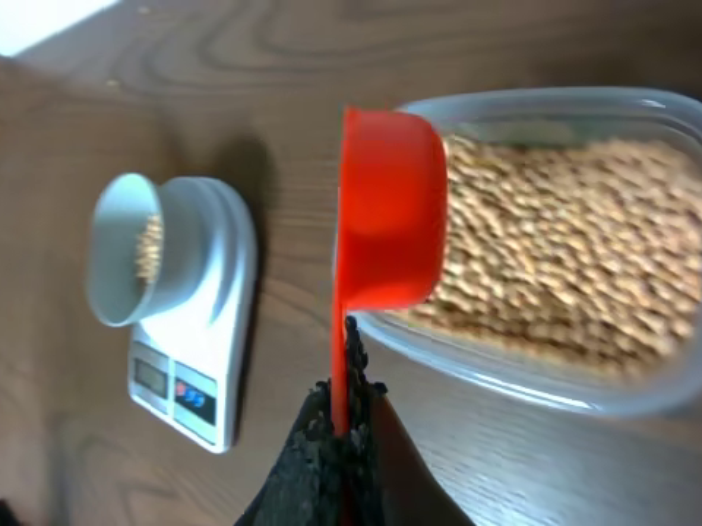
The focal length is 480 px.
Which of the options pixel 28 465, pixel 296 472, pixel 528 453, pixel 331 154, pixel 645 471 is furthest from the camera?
pixel 28 465

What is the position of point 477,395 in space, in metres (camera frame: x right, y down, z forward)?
(0.070, 0.074, 0.267)

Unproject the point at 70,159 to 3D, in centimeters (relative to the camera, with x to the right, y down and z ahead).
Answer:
(-40.1, -14.7, 65.8)

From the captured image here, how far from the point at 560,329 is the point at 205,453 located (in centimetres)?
33.0

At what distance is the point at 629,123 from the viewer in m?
0.176

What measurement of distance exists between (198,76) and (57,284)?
0.377 m

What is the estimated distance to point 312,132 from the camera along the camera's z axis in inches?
14.41

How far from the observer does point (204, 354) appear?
0.385 m

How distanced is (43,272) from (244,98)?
471 millimetres

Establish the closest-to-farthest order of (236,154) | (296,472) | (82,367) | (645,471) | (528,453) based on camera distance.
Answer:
1. (296,472)
2. (645,471)
3. (528,453)
4. (236,154)
5. (82,367)

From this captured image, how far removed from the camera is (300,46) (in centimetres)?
38.4

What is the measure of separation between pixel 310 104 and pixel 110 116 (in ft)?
1.176

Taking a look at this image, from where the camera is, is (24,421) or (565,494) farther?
(24,421)

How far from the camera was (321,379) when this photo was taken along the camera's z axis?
33.7 cm

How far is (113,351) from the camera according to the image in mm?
526

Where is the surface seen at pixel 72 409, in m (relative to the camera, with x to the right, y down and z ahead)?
(-0.349, 0.184, 0.578)

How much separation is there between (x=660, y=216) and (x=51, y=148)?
79.8 cm

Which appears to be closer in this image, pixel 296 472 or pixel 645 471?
pixel 296 472

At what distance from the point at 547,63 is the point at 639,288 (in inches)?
5.55

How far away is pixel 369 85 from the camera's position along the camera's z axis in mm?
335

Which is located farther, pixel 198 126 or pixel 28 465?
pixel 28 465

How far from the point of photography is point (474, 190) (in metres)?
0.223

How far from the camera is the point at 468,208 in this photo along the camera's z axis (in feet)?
0.731
